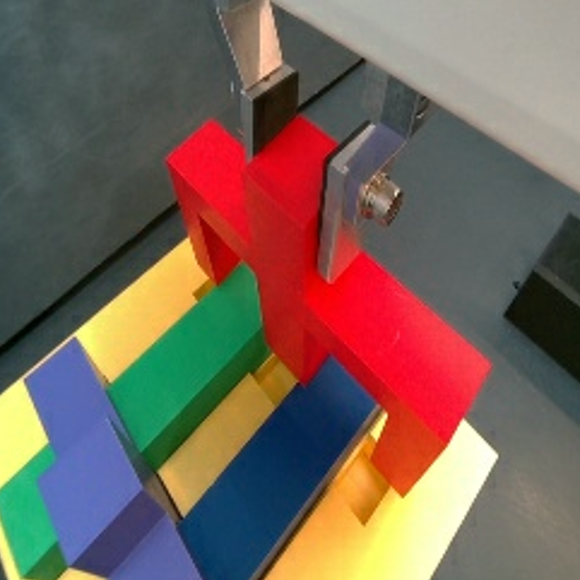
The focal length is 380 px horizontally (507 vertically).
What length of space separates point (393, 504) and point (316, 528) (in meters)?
0.044

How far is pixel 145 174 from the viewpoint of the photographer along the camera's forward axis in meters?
0.351

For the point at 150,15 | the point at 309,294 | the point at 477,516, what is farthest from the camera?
the point at 150,15

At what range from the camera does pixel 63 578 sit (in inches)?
7.42

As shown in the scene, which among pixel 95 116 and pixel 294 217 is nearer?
pixel 294 217

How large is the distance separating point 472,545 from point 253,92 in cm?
25.2

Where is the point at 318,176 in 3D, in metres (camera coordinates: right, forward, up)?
(0.010, 0.134, 0.030)

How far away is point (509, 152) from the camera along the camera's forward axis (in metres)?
0.423

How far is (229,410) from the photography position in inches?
9.03

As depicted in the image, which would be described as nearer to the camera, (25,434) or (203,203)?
(203,203)

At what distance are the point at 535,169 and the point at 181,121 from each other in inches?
14.71

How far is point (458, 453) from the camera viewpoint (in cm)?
22.2

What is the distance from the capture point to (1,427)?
0.221 m

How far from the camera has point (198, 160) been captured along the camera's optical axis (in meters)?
0.187

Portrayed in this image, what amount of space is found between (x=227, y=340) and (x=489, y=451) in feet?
0.529

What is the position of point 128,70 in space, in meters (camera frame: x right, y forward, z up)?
(-0.147, 0.339, 0.150)

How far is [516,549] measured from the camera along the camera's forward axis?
248 mm

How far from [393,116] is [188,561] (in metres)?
0.150

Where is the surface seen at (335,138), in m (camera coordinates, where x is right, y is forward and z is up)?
(0.051, 0.429, 0.128)

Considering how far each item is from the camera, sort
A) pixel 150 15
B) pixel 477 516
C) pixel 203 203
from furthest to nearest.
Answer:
pixel 150 15 → pixel 477 516 → pixel 203 203

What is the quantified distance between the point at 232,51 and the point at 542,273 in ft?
0.894

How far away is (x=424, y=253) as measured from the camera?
1.173ft
